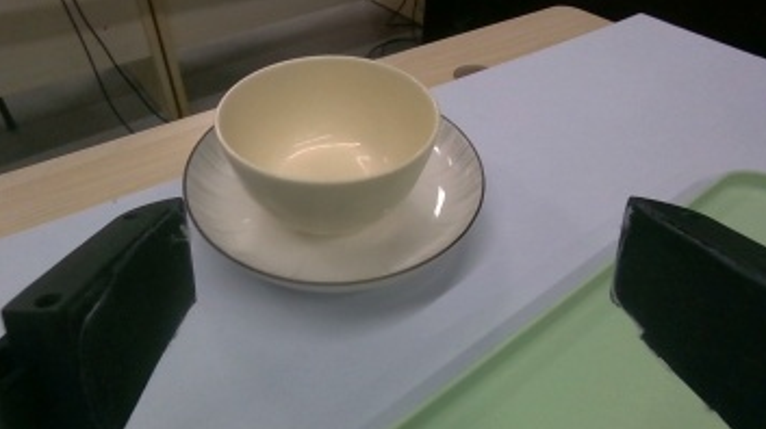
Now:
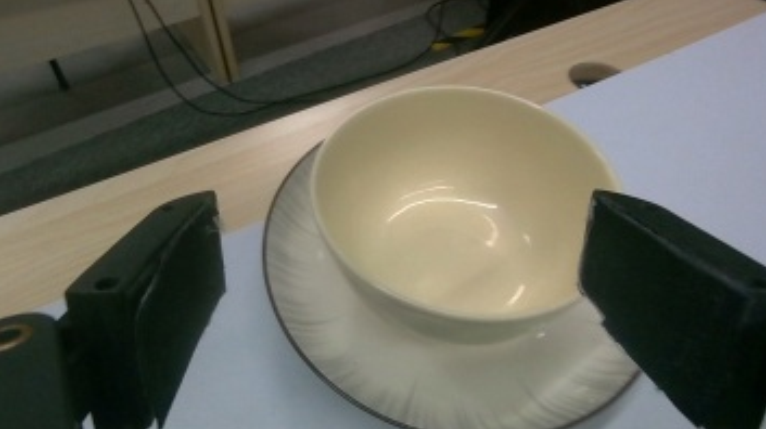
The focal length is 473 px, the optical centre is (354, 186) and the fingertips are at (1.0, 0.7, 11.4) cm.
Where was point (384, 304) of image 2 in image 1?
[277, 191]
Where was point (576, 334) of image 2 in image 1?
[425, 232]
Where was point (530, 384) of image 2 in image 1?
[388, 263]
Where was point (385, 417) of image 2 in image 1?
[280, 277]
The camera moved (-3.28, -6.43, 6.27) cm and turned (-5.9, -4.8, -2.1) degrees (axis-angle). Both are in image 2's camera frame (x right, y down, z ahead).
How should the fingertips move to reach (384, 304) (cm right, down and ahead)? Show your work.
Match in image 1: (277, 191)
Lens distortion: small
Without the rotation = (277, 191) rotated by (5.9, 4.8, 2.1) degrees = (318, 140)
Parallax in y = 140 - 304 = -164 px
Pixels from centre = 140 - 186 = -46 px
Depth = (focal length · move down - pixels from centre · move ahead) / parallax = (473 · (-6.43) - (-46) · 6.27) / (-164) = (-3041.39 - (-288.42)) / (-164) = -2752.97 / (-164) = 16.8 cm
Right of the camera = (x - centre x) · depth / focal length = (384 - 354) · 16.8 / 473 = 1.1 cm
Down from the camera = (y - centre y) · depth / focal length = (304 - 186) · 16.8 / 473 = 4.2 cm
From the fingertips = (right, down, depth) - fingertips = (1.1, 4.2, 16.8) - (1.0, 0.7, 11.4) = (0.1, 3.5, 5.4) cm
If I closed now, would that point be between the fingertips? no
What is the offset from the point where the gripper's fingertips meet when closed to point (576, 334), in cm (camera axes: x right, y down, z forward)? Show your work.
Match in image 1: (425, 232)
Lens distortion: small
Without the rotation = (425, 232) rotated by (5.9, 4.8, 2.1) degrees = (465, 187)
Parallax in y = 187 - 334 = -147 px
Pixels from centre = 187 - 186 = 1 px
Depth = (focal length · move down - pixels from centre · move ahead) / parallax = (473 · (-6.43) - 1 · 6.27) / (-147) = (-3041.39 - 6.27) / (-147) = -3047.66 / (-147) = 20.7 cm
Right of the camera = (x - centre x) · depth / focal length = (576 - 354) · 20.7 / 473 = 9.7 cm
Down from the camera = (y - centre y) · depth / focal length = (334 - 186) · 20.7 / 473 = 6.5 cm
From the fingertips = (right, down, depth) - fingertips = (9.7, 6.5, 20.7) - (1.0, 0.7, 11.4) = (8.7, 5.8, 9.3) cm
If I closed now, would that point be between the fingertips? no
